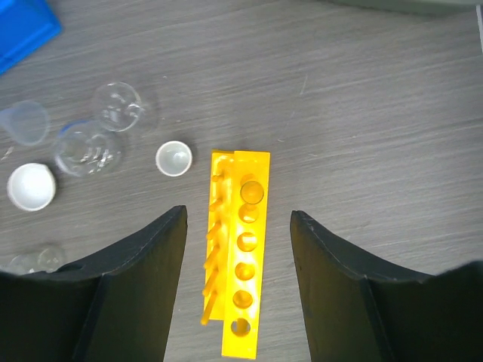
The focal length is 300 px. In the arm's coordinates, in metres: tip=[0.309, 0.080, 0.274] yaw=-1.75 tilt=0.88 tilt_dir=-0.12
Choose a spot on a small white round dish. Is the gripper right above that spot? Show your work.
Small white round dish: at (31, 186)
Where the gripper would land: (251, 197)
Error right in the picture ~ -0.313 m
Error up in the picture ~ 0.007 m
Picture right, in the arm's axes = (cos(yaw), sin(yaw)) = (cos(-1.75), sin(-1.75)) = (-0.178, -0.984)
Picture up, in the arm's axes = (-sin(yaw), cos(yaw)) = (0.984, -0.178)
Move = error right * picture right + error up * picture up = -0.313 * (-0.178, -0.984) + 0.007 * (0.984, -0.178) = (0.063, 0.307) m
Target = tip + move = (0.309, 0.080) + (0.063, 0.307) = (0.372, 0.387) m
Distance to move = sqrt(0.063**2 + 0.307**2) = 0.313 m
Lined up (within 0.02 m)? 0.313 >= 0.02, so no
